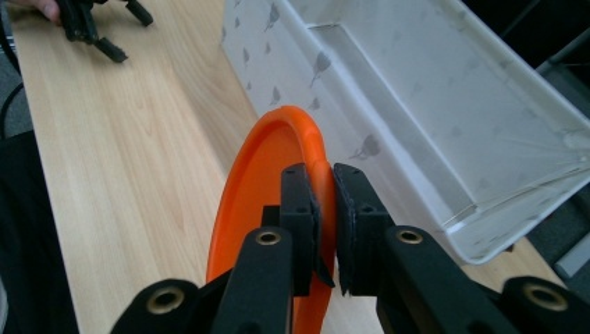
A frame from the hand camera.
[request] Is the bin at [430, 105] located more distant from the camera compared to point [42, 123]? Answer yes or no. Not visible? Then just say "None".
[reply] Yes
